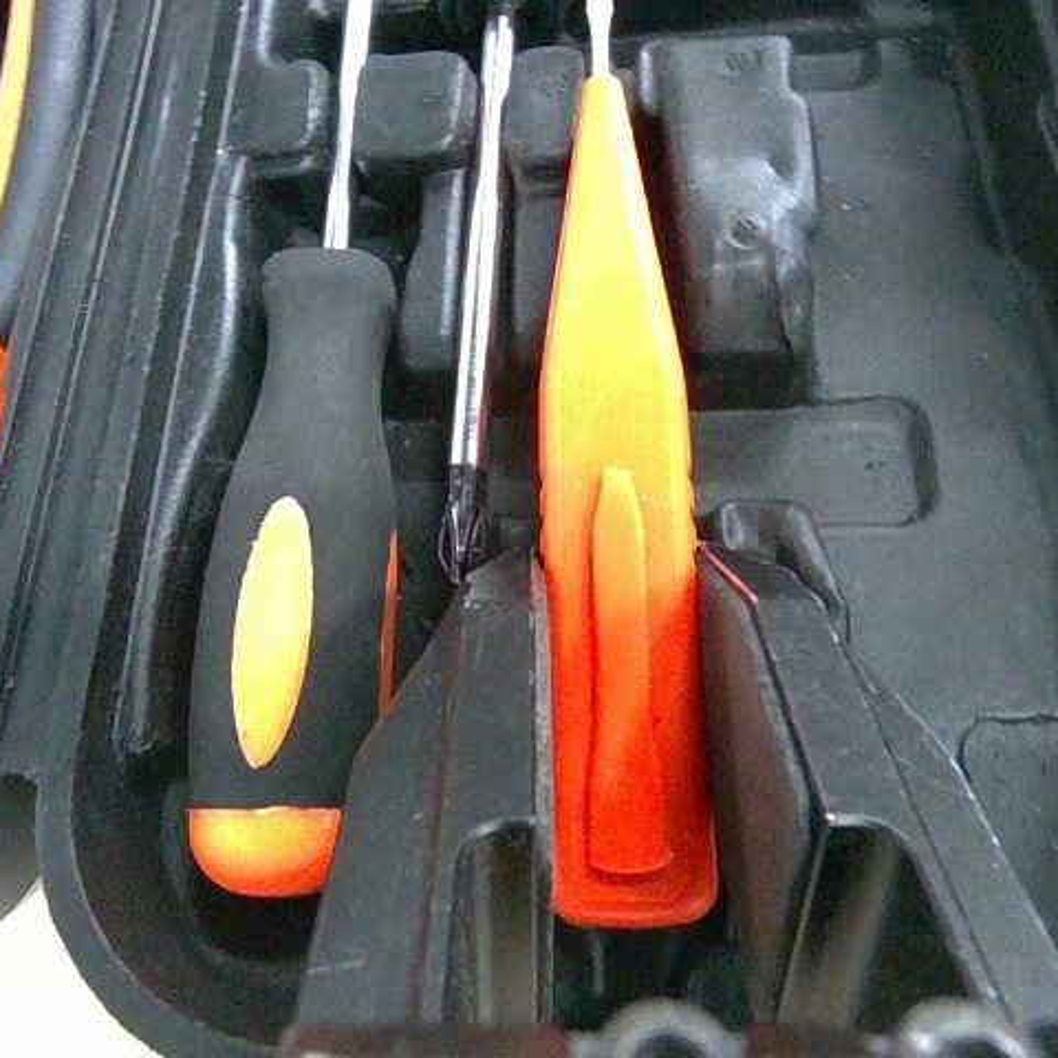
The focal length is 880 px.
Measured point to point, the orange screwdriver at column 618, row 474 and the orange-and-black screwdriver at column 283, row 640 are 4.1 centimetres apart.
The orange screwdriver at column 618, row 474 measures 1.5 centimetres across.
